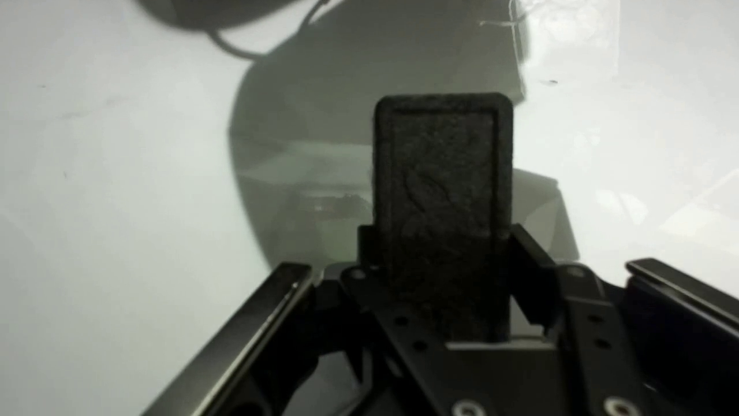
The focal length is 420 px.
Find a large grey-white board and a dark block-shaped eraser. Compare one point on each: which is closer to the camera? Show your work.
Large grey-white board: at (115, 230), depth ≈ 27.6 cm
Dark block-shaped eraser: at (444, 162), depth ≈ 15.8 cm
Depths: 15.8 < 27.6
Answer: dark block-shaped eraser
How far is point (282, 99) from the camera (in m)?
0.323
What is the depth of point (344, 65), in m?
0.335
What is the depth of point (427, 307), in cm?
15.6
